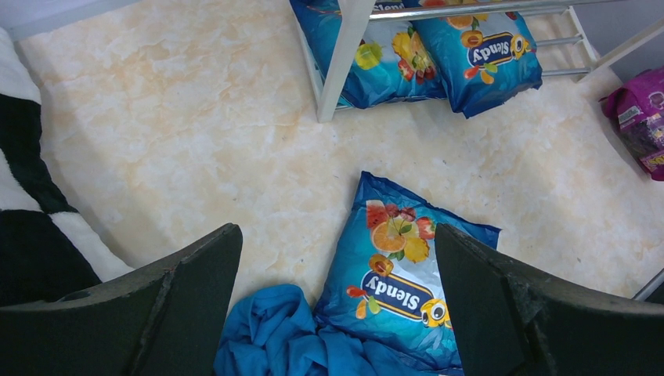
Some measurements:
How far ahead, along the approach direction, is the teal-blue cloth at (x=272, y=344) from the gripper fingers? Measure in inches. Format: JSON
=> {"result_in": 0.7}
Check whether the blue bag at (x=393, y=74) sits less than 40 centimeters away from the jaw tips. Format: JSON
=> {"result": true}
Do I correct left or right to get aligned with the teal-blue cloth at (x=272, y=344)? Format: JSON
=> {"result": "left"}
